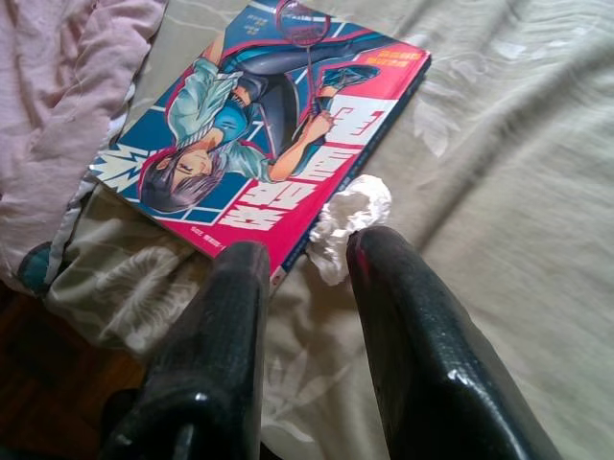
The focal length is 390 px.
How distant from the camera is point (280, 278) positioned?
0.671 feet

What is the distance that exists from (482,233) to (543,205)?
0.042 m

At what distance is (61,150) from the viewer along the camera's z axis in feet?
0.794

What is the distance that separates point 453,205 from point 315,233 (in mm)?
85

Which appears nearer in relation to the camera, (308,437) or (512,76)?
(308,437)

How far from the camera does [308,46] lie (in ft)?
0.878

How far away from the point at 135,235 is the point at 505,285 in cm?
21.7

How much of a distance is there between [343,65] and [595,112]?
0.166m

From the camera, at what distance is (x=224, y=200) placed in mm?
223

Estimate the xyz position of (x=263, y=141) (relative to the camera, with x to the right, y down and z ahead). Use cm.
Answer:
(-2.7, -5.3, 23.8)

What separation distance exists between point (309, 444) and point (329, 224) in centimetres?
12.1

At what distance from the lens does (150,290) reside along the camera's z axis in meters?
0.227

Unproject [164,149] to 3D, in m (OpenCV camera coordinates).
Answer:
(-0.090, -0.048, 0.241)

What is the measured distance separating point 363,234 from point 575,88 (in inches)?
9.45

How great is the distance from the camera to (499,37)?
270mm

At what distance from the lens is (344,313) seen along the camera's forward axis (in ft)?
0.678

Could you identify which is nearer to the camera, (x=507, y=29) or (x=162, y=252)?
(x=162, y=252)

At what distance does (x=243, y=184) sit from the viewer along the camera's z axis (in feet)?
0.744

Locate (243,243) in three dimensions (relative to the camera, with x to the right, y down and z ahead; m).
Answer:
(-0.017, 0.005, 0.101)

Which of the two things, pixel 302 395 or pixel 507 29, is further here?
pixel 507 29

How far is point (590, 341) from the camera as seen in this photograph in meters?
0.194
